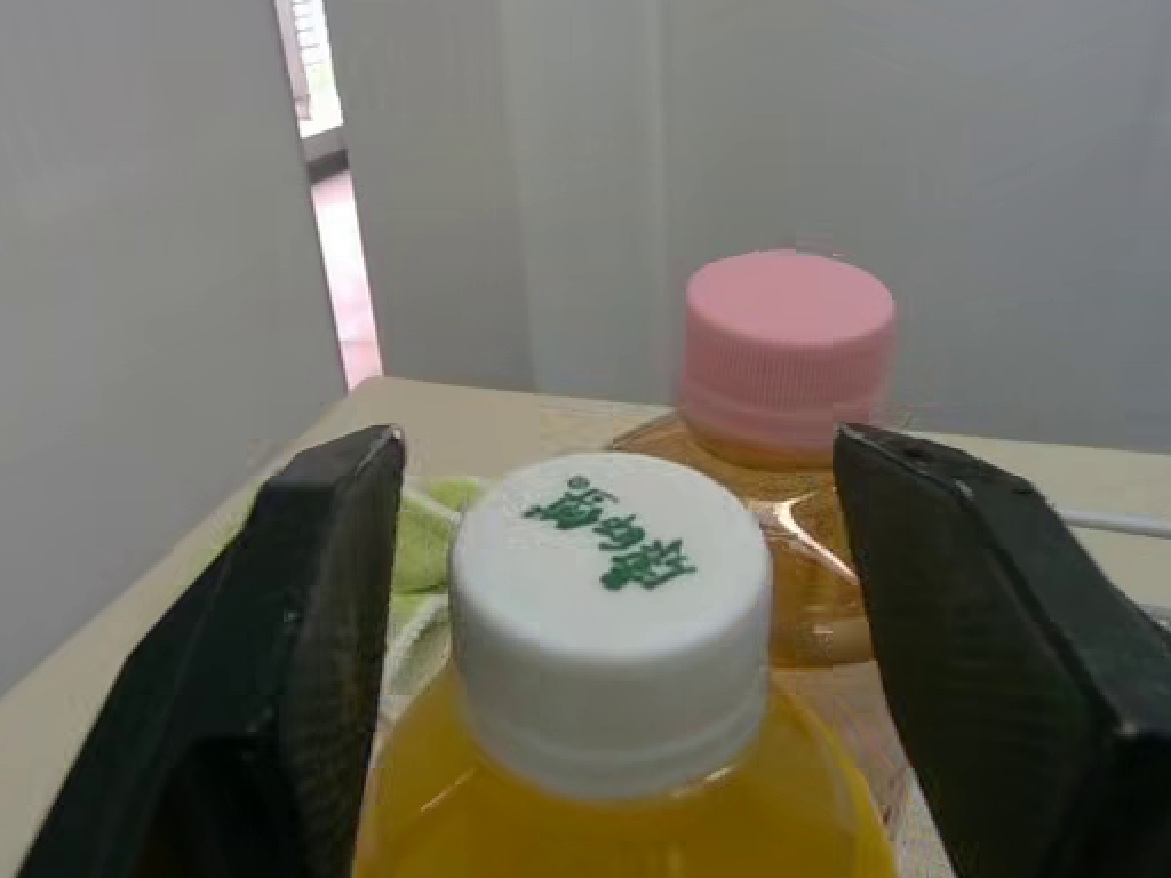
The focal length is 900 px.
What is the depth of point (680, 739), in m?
0.08
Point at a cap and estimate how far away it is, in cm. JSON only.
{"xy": [609, 577], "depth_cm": 7.9}
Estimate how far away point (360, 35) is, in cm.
84.6
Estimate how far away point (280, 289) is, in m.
0.80
